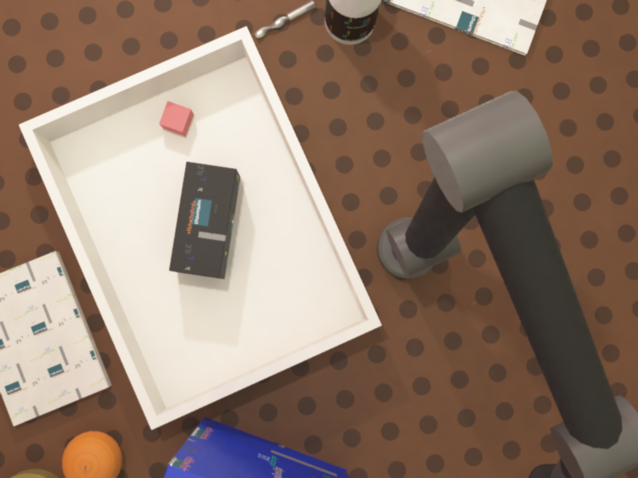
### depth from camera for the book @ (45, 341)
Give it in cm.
106.7 centimeters.

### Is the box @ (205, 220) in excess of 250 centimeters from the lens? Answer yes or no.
No.

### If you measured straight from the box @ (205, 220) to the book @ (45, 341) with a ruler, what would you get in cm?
25.9 centimeters.

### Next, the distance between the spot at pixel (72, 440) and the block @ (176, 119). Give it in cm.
41.6 centimeters.

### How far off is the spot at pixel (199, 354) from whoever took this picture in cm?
108.5 centimeters.

